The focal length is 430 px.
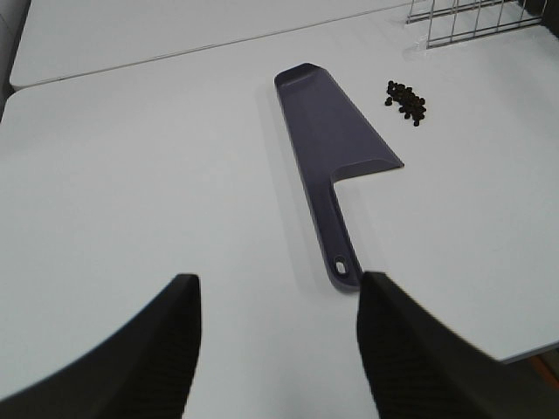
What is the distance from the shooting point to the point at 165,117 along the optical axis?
597 millimetres

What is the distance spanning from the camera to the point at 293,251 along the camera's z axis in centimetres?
43.3

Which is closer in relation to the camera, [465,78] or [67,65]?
[465,78]

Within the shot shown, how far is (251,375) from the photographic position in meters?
0.36

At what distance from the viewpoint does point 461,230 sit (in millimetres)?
431

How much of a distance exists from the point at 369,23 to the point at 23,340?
2.102ft

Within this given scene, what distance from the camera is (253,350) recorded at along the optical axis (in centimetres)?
37.2

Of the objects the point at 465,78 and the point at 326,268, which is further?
the point at 465,78

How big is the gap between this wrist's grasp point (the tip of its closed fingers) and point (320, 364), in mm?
265

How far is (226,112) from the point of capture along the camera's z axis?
591 millimetres

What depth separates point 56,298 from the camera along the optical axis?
16.76 inches

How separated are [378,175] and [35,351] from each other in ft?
1.26

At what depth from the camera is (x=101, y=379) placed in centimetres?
7.0

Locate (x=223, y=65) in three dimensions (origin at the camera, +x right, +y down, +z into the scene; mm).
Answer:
(-85, -193, 668)

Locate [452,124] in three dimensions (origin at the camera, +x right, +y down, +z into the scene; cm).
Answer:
(21.5, -8.1, 53.2)

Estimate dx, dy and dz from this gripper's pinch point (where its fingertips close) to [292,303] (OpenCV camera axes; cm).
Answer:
(1.3, 7.2, 27.6)

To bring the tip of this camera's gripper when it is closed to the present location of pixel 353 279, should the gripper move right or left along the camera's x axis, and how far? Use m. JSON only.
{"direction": "right", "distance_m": 0.070}

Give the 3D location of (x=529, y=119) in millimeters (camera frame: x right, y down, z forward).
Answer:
(304, -86, 525)

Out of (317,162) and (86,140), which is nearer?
(317,162)

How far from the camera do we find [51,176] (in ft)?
1.77

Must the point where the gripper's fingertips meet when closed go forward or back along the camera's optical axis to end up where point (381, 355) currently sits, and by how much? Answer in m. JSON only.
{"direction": "back", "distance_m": 0.020}

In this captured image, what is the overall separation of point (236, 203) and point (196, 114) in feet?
0.58

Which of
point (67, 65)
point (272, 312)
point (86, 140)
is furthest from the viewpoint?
point (67, 65)

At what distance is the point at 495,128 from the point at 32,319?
0.54 meters

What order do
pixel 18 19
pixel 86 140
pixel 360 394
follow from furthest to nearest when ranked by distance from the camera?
pixel 18 19, pixel 86 140, pixel 360 394

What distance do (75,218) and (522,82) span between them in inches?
22.92

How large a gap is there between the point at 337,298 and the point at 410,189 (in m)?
0.15
